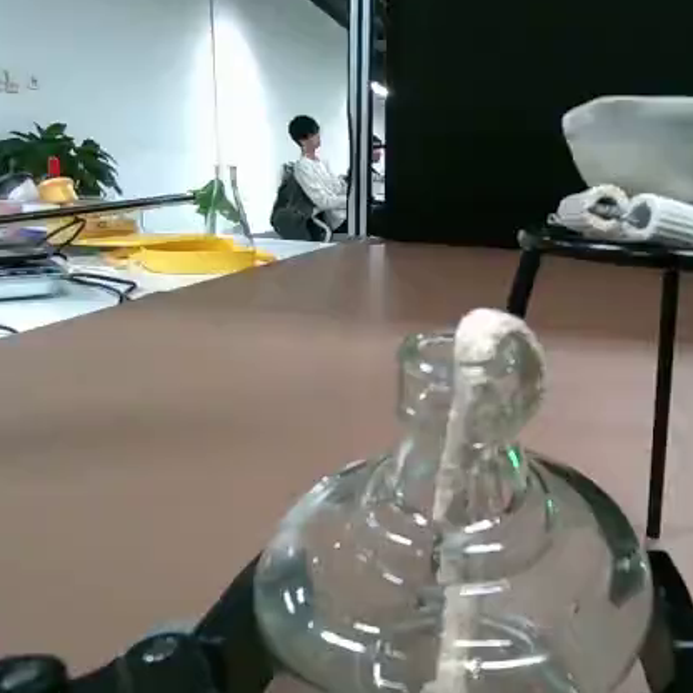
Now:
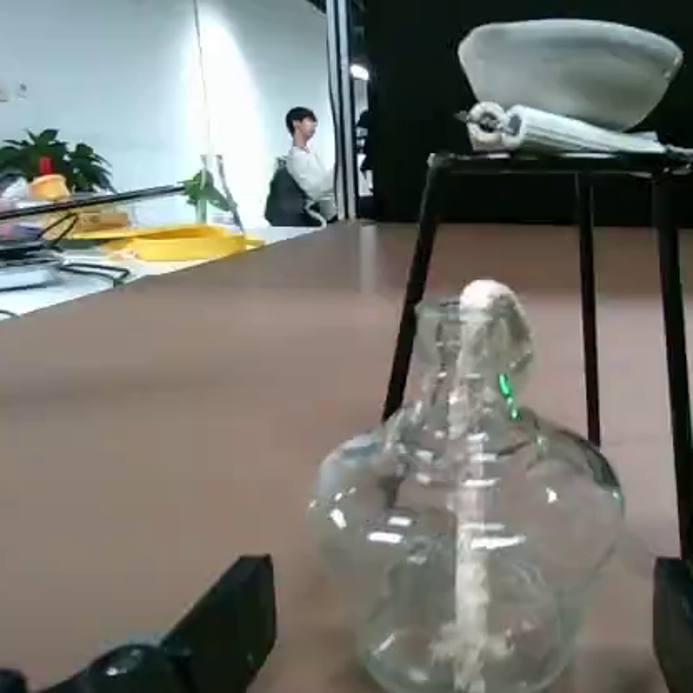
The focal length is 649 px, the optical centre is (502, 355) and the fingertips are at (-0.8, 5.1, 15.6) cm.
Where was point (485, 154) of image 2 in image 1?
[594, 243]
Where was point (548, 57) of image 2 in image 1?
[681, 138]
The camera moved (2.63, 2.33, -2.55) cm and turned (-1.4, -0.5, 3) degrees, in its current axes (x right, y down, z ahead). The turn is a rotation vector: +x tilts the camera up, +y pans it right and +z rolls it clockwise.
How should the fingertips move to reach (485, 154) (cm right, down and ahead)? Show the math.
In image 1: (594, 243)
Lens distortion: small
Corrected for the turn = (594, 243) rotated by (1.4, 0.5, -3) degrees = (594, 222)
Shift in x = 594 - 485 = 109 px
Pixels from centre = 594 - 502 = 92 px
Depth = (focal length * move right - pixels from centre * move ahead) / shift = (649 * 2.63 - 92 * (-2.55)) / 109 = (1706.87 - (-234.6)) / 109 = 1941.47 / 109 = 17.8 cm
Right of the camera = (x - centre x) * depth / focal length = (485 - 502) * 17.8 / 649 = -0.5 cm
Down from the camera = (y - centre y) * depth / focal length = (154 - 355) * 17.8 / 649 = -5.5 cm
From the fingertips = (right, down, depth) - fingertips = (-0.5, -5.5, 17.8) - (-0.8, 5.1, 15.6) = (0.3, -10.6, 2.2) cm
Would closing now pinch that exact spot? no
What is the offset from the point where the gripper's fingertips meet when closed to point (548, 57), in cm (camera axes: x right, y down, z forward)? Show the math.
In image 1: (681, 138)
Lens distortion: small
Corrected for the turn = (681, 138) rotated by (1.4, 0.5, -3) degrees = (677, 110)
Shift in x = 677 - 548 = 129 px
Pixels from centre = 677 - 502 = 175 px
Depth = (focal length * move right - pixels from centre * move ahead) / shift = (649 * 2.63 - 175 * (-2.55)) / 129 = (1706.87 - (-446.25)) / 129 = 2153.12 / 129 = 16.7 cm
Right of the camera = (x - centre x) * depth / focal length = (548 - 502) * 16.7 / 649 = 1.2 cm
Down from the camera = (y - centre y) * depth / focal length = (57 - 355) * 16.7 / 649 = -7.7 cm
From the fingertips = (right, down, depth) - fingertips = (1.2, -7.7, 16.7) - (-0.8, 5.1, 15.6) = (2.0, -12.8, 1.1) cm
Would closing now pinch that exact spot? no
